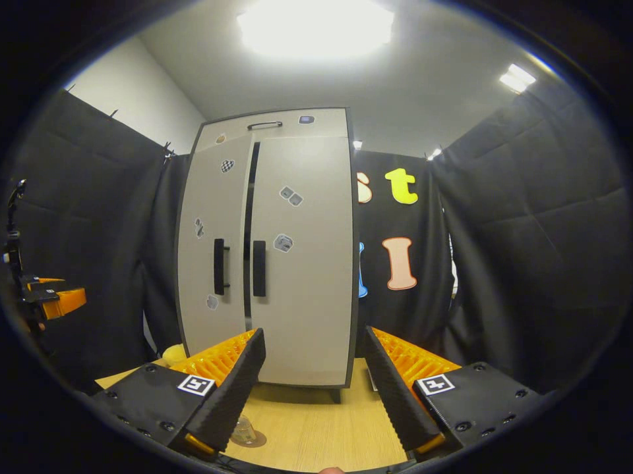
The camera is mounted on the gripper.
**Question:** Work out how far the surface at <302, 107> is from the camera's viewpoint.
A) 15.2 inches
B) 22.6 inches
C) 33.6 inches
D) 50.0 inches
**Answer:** B

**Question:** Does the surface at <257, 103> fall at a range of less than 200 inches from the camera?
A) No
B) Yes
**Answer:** B

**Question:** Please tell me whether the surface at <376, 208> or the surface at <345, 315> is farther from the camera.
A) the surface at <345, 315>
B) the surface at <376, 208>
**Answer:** B

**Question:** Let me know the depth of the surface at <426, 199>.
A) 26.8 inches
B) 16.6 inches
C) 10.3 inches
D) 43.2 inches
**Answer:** D

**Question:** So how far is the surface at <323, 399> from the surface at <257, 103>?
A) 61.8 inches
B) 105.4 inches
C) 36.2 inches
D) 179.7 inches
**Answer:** B

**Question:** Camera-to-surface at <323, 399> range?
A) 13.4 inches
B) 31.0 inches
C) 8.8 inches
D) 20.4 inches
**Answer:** D

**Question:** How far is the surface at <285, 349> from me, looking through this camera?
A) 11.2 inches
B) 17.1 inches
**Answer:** B

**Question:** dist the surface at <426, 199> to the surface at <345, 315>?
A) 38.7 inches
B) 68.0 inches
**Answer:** A

